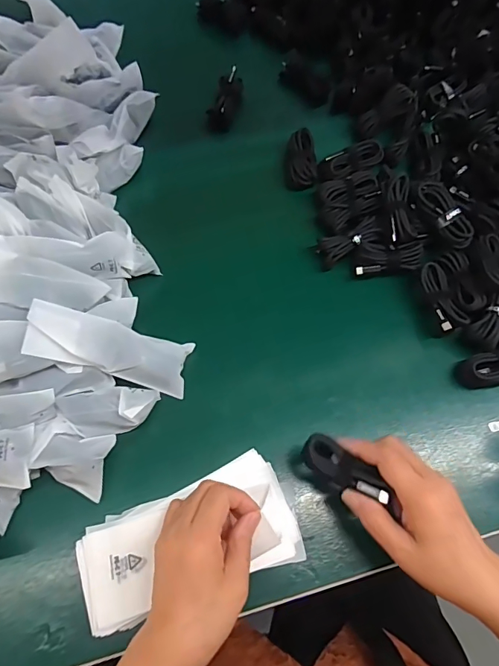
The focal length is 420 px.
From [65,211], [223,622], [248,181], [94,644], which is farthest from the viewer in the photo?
[248,181]

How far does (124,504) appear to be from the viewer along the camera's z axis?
37.4cm

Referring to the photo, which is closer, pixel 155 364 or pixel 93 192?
pixel 155 364

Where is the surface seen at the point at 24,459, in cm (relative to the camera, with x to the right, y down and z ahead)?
(-18.9, 10.6, 35.0)

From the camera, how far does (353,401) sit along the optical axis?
41.7 centimetres

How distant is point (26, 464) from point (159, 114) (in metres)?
0.466

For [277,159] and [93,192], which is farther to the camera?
[277,159]

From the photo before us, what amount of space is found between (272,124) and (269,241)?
0.192m

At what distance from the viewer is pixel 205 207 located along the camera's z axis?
52.0cm

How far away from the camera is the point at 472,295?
1.426ft

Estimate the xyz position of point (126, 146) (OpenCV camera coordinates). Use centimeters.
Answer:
(-14.8, -22.6, 50.7)

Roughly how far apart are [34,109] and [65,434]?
35.8 cm

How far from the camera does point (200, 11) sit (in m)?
0.636

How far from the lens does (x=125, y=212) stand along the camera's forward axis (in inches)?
19.84

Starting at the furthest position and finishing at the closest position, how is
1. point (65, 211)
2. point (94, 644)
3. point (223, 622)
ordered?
point (65, 211) → point (94, 644) → point (223, 622)

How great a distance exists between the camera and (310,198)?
0.515 metres

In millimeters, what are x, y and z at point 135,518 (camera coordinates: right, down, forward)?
(-99, 161, 362)

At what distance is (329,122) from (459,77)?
0.602ft

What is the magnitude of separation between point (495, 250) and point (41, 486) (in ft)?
1.690

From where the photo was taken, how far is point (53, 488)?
37.7cm

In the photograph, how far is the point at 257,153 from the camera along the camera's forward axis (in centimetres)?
54.8

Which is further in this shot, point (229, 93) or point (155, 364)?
point (229, 93)

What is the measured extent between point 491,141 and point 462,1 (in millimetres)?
247
